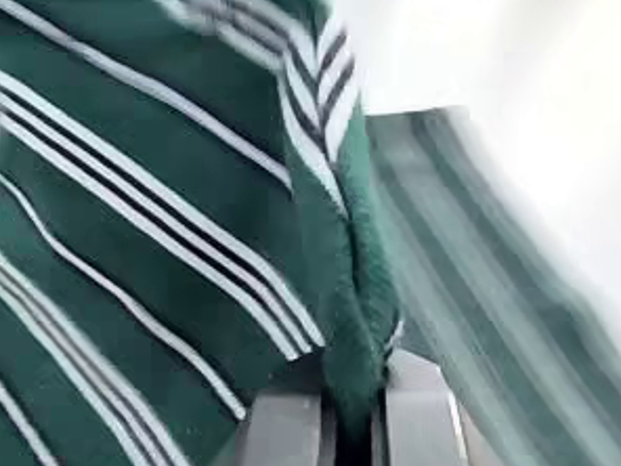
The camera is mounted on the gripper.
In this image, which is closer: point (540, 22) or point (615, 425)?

point (615, 425)

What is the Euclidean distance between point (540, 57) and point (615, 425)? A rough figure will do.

34 centimetres

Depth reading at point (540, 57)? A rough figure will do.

50 centimetres

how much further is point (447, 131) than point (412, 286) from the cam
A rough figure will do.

11 centimetres

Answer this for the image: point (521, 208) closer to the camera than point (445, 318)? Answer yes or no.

no

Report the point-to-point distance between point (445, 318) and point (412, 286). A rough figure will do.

2 centimetres

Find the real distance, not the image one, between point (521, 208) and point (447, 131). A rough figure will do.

7 centimetres

